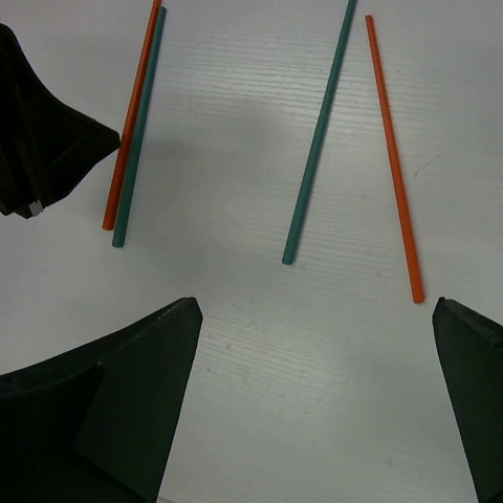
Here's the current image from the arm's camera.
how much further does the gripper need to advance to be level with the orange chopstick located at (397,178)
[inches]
4.9 in in the pointing direction.

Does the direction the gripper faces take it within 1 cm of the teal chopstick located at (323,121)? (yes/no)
no

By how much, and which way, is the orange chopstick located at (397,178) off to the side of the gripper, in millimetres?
For the orange chopstick located at (397,178): 52 mm right.

